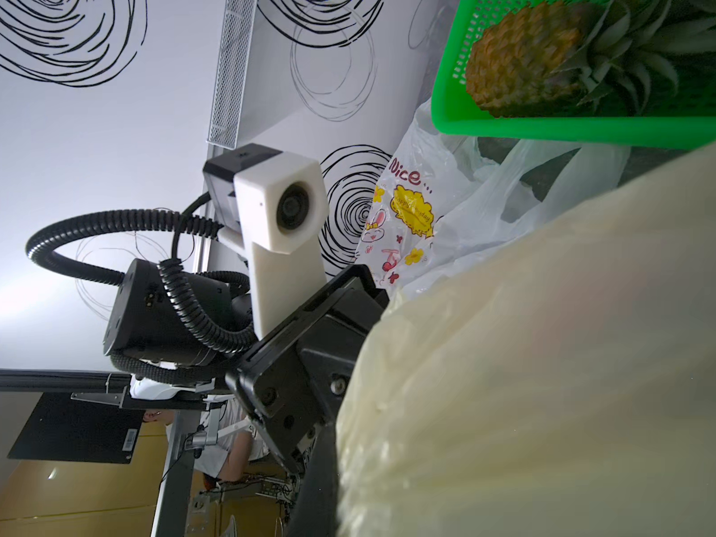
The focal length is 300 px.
Q1. In this image, which is closer: the surface at (245, 249) or the surface at (371, 97)?
A) the surface at (245, 249)
B) the surface at (371, 97)
A1. A)

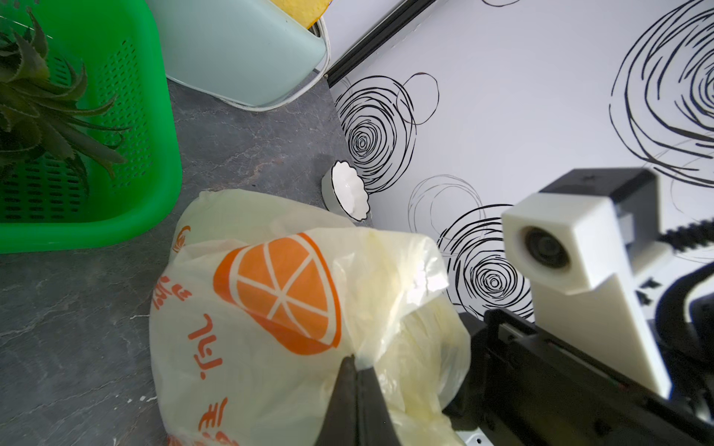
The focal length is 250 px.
Q2. In this image, which is closer: the surface at (549, 97) or the surface at (212, 17)?
A) the surface at (212, 17)
B) the surface at (549, 97)
A2. A)

